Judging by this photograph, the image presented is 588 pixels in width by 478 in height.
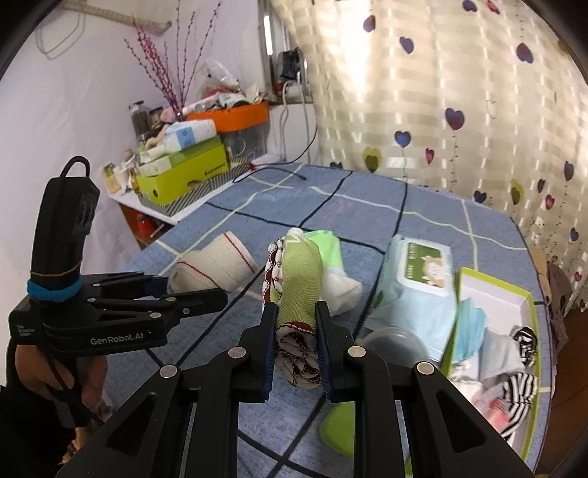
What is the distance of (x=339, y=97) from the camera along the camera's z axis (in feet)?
1.729

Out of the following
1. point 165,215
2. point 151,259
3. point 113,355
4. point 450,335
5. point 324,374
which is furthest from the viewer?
point 165,215

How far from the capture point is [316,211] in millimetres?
451

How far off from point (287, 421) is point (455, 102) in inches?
29.30

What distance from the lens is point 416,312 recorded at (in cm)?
19.7

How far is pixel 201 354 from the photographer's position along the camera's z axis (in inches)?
9.41

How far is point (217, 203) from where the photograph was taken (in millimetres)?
518

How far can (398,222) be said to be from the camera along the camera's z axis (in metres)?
0.406

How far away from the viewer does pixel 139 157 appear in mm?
678

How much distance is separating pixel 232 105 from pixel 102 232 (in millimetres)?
886

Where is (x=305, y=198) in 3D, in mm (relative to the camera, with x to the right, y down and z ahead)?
(27, -115, 499)

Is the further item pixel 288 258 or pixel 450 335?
pixel 450 335

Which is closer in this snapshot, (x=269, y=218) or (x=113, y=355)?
(x=113, y=355)

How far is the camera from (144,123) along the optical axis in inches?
31.58

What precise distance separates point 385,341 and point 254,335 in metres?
0.143

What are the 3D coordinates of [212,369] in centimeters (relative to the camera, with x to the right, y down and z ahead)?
(-2.8, 4.2, 6.8)

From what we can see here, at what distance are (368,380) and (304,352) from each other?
48mm

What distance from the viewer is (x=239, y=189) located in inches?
22.21

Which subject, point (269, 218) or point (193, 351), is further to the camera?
point (269, 218)

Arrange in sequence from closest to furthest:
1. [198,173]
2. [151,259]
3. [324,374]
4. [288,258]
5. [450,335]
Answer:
[324,374] → [288,258] → [450,335] → [151,259] → [198,173]

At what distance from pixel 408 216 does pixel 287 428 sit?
0.425 m

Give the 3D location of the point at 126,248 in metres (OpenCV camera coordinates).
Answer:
(-0.901, -0.011, 0.986)

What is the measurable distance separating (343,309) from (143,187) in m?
0.651
